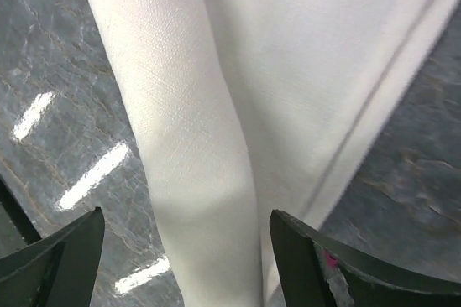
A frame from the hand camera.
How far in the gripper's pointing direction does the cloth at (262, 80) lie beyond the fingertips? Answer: approximately 5.2cm
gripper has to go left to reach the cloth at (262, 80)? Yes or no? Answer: no
